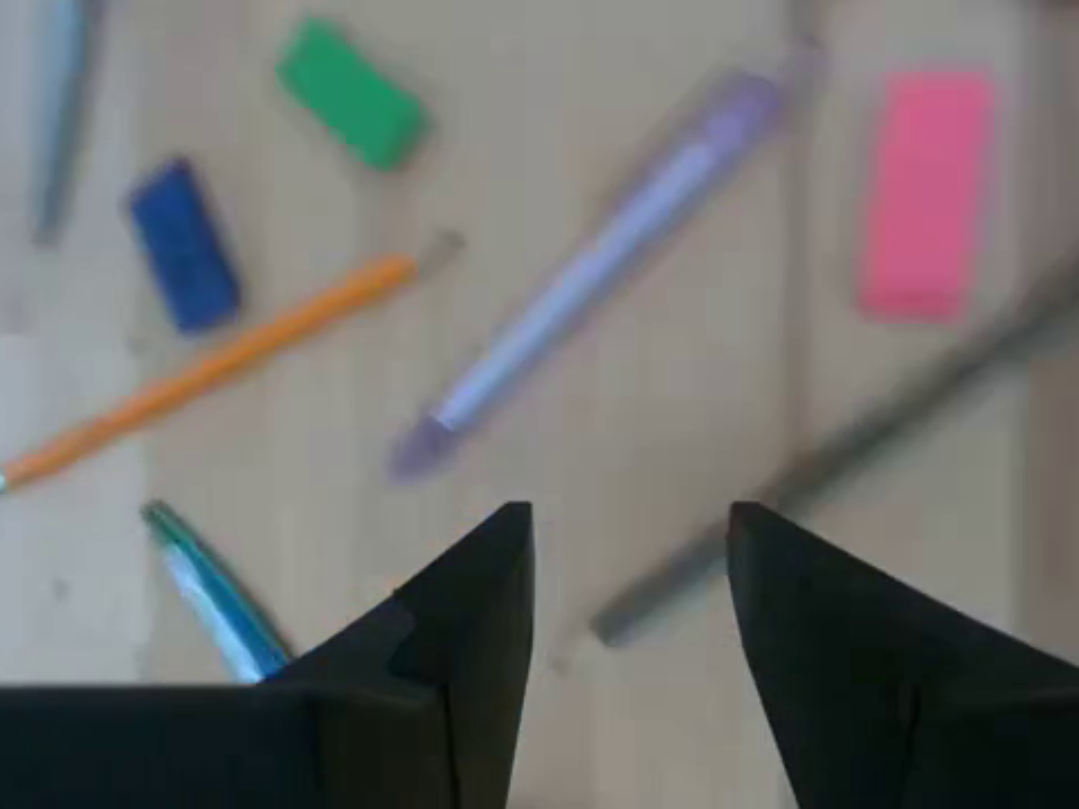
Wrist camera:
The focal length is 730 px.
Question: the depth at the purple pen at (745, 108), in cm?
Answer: Seen from the camera, the purple pen at (745, 108) lies at a depth of 16 centimetres.

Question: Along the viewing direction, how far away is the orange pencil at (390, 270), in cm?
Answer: In this image, the depth of the orange pencil at (390, 270) is roughly 19 centimetres.

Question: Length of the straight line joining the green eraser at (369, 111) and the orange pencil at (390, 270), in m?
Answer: The 3D distance between the green eraser at (369, 111) and the orange pencil at (390, 270) comes to 0.04 metres.

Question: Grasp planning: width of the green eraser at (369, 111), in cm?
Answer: Measured across, the green eraser at (369, 111) comes to 2 centimetres.

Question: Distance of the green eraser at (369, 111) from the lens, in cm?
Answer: From where the picture was taken, the green eraser at (369, 111) is about 19 centimetres away.

